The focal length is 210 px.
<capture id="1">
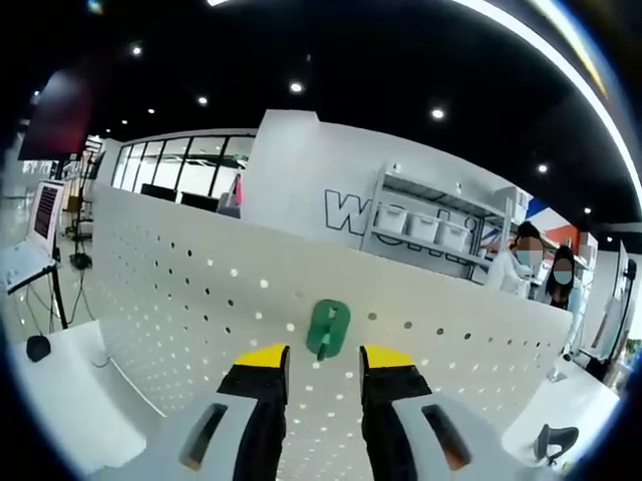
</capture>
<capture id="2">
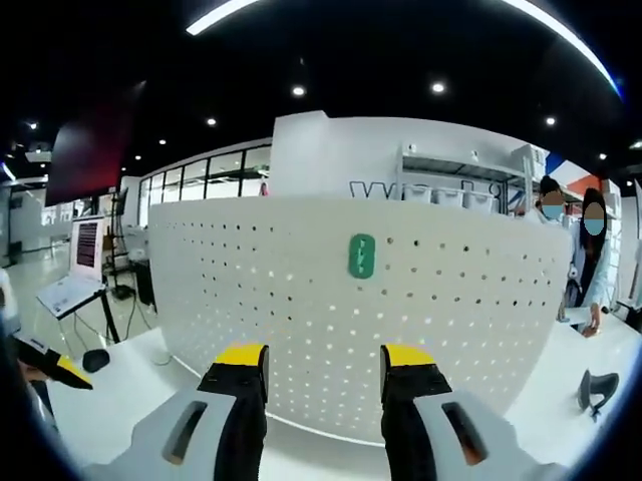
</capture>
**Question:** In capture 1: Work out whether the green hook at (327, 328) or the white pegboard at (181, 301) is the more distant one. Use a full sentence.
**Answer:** Between the white pegboard at (181, 301) and the green hook at (327, 328), the one that lies farther from the camera is the white pegboard.

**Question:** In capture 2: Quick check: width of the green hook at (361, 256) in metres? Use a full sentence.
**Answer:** The breadth of the green hook at (361, 256) is about 0.026 m.

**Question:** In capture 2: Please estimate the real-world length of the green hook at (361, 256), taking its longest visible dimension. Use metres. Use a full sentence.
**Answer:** In real life, the green hook at (361, 256) is about 0.044 m long.

